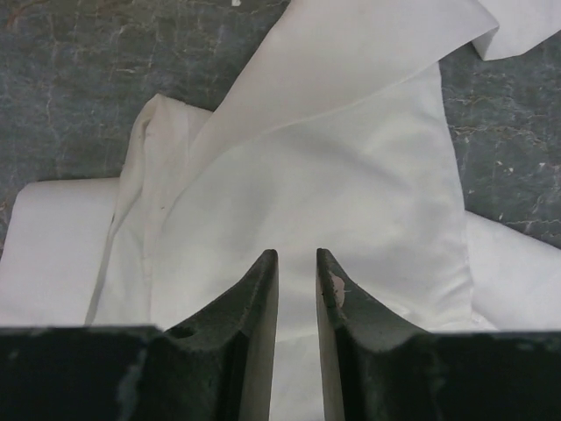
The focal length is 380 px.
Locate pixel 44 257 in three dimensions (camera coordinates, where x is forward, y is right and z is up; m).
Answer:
(0.192, -0.117, -0.023)

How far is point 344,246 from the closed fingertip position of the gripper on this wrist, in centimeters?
7.0

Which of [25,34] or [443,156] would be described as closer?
[25,34]

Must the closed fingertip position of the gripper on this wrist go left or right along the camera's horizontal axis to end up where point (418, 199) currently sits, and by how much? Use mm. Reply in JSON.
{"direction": "right", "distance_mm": 74}

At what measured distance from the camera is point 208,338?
70 millimetres

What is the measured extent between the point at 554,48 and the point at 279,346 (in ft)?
0.865

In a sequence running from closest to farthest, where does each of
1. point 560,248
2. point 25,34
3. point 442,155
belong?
1. point 25,34
2. point 442,155
3. point 560,248

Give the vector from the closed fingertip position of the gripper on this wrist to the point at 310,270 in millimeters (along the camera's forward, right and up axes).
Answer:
(58, 11, -14)

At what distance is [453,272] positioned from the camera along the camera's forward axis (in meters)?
0.215

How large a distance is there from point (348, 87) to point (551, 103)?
159mm

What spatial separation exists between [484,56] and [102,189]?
9.39 inches

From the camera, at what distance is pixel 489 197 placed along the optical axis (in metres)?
0.243

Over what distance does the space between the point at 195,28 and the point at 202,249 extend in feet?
0.380

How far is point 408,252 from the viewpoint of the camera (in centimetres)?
21.4

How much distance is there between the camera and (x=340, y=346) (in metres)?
0.068

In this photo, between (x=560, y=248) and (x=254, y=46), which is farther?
(x=560, y=248)

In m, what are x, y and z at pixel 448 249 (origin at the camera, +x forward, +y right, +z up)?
(0.217, 0.099, -0.023)

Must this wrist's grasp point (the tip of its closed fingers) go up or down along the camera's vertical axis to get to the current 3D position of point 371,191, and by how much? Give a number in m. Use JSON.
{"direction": "up", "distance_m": 0.030}

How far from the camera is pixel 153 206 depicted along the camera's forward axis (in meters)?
0.202

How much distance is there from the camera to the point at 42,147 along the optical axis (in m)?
0.188

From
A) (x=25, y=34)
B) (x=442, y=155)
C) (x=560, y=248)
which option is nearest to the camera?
(x=25, y=34)

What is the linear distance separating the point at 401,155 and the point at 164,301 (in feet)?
0.507

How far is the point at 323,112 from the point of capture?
194mm

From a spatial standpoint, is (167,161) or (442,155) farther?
(442,155)

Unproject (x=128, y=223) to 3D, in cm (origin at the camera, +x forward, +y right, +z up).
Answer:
(20.1, -7.9, -0.7)

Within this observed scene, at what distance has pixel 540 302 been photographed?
0.246 m

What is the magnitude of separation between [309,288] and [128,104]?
0.440ft
